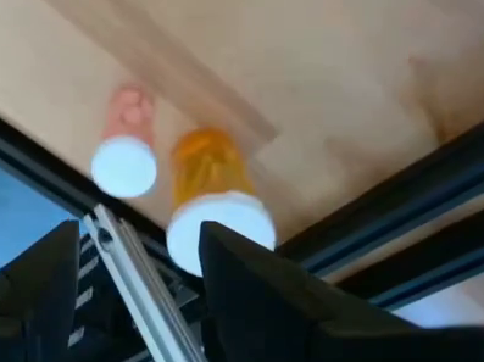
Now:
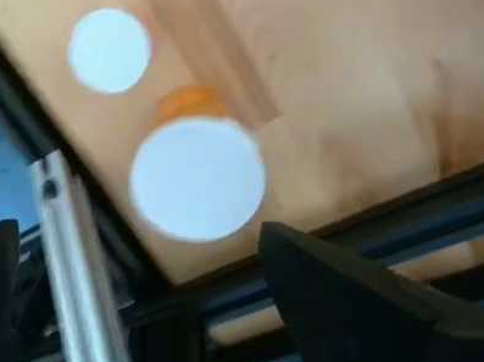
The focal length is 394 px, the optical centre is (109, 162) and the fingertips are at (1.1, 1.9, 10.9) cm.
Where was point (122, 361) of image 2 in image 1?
[190, 350]
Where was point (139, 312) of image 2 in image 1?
[202, 307]
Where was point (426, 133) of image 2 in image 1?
[416, 114]
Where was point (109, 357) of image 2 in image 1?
[180, 348]
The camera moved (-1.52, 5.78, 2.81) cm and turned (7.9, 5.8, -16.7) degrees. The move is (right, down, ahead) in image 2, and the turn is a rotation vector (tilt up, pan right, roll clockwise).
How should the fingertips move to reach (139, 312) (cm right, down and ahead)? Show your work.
Match in image 1: (202, 307)
Lens distortion: small
Corrected for the turn = (202, 307) rotated by (-7.9, -5.8, 16.7) degrees = (110, 386)
Disparity in y = 386 - 312 = 74 px
Pixels from centre = 386 - 162 = 224 px
Depth = (focal length * move down - pixels from centre * move ahead) / disparity = (394 * 5.78 - 224 * 2.81) / 74 = (2277.32 - 629.44) / 74 = 1647.88 / 74 = 22.3 cm
Right of the camera = (x - centre x) * depth / focal length = (139 - 109) * 22.3 / 394 = 1.7 cm
Down from the camera = (y - centre y) * depth / focal length = (312 - 162) * 22.3 / 394 = 8.5 cm
Offset = (right, down, depth) - fingertips = (1.7, 8.5, 22.3) - (1.1, 1.9, 10.9) = (0.6, 6.6, 11.4) cm
Would closing now pinch that exact spot? no
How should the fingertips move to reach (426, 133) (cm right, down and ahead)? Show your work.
Match in image 1: (416, 114)
Lens distortion: small
Corrected for the turn = (416, 114) rotated by (-7.9, -5.8, 16.7) degrees = (352, 248)
Disparity in y = 248 - 133 = 115 px
Pixels from centre = 248 - 162 = 86 px
Depth = (focal length * move down - pixels from centre * move ahead) / disparity = (394 * 5.78 - 86 * 2.81) / 115 = (2277.32 - 241.66) / 115 = 2035.66 / 115 = 17.7 cm
Right of the camera: about 14.5 cm
Down from the camera: about -1.3 cm
Offset = (right, down, depth) - fingertips = (14.5, -1.3, 17.7) - (1.1, 1.9, 10.9) = (13.4, -3.2, 6.8) cm
Would closing now pinch that exact spot? no
